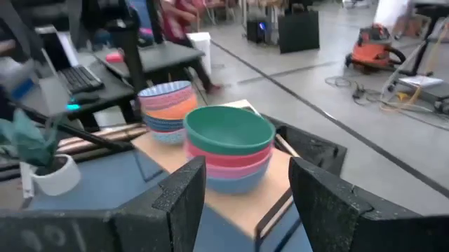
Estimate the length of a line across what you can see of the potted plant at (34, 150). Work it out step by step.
Real size ~ 25.2 cm
Edges: (20, 109), (51, 195)
Apparent size = sqrt((51 - 20)**2 + (195 - 109)**2) = 91 px
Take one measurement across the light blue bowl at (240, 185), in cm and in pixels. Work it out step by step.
Real size ~ 9.7 cm
Edges: (211, 188), (264, 173)
Apparent size = sqrt((264 - 211)**2 + (188 - 173)**2) = 55 px
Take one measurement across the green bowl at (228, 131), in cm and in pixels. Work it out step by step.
Real size ~ 14.4 cm
Edges: (186, 130), (274, 130)
Apparent size = 274 - 186 = 88 px
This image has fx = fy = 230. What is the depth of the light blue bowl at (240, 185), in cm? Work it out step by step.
Depth = focal length * real size / apparent size = 230 * 9.7 / 55 = 40.6 cm
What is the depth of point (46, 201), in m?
0.63
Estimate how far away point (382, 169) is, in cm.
208.4
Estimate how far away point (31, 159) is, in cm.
57.6
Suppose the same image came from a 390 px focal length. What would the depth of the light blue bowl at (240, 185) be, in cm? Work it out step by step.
Depth = focal length * real size / apparent size = 390 * 9.7 / 55 = 68.8 cm
